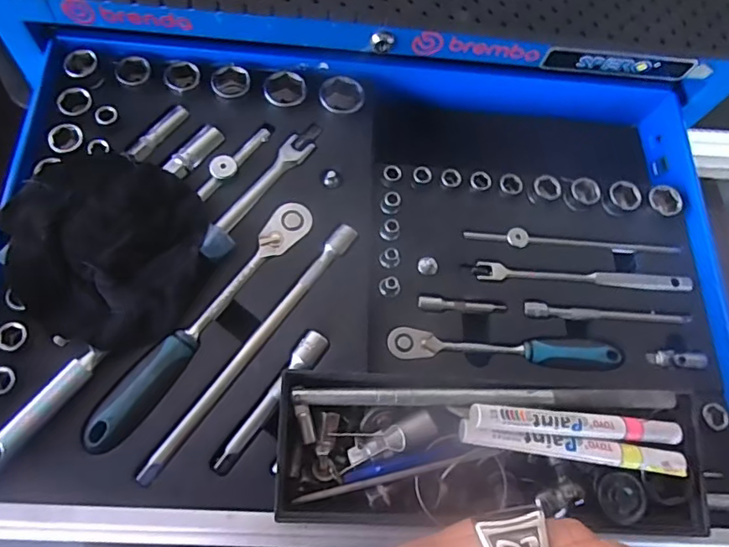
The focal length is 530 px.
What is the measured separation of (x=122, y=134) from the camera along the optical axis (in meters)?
0.440

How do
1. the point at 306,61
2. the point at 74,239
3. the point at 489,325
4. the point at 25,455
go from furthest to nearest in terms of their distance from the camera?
1. the point at 306,61
2. the point at 489,325
3. the point at 74,239
4. the point at 25,455

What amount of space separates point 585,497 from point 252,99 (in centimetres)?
41.4

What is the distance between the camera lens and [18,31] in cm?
43.1

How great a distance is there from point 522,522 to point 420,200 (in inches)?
13.96

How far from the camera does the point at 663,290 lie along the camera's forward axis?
465mm

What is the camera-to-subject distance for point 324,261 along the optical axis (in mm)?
433

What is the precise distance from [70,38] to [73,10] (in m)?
0.042

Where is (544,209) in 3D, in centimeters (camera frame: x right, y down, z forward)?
(15.8, -5.7, 47.9)

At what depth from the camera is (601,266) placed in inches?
18.34

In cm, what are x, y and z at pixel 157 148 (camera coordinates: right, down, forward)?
(-18.2, -10.9, 44.8)

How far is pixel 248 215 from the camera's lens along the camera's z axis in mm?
431

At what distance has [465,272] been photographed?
17.73 inches

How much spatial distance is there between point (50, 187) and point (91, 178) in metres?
0.030

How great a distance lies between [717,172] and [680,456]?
1525mm

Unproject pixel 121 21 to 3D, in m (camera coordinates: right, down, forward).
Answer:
(-0.204, -0.211, 0.426)

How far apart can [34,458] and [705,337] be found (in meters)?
0.526

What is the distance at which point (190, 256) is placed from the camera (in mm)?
402

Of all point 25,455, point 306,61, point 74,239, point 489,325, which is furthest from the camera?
point 306,61

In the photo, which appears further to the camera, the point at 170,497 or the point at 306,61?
the point at 306,61

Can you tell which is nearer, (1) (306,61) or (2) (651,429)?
(2) (651,429)

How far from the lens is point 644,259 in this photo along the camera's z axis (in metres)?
0.483
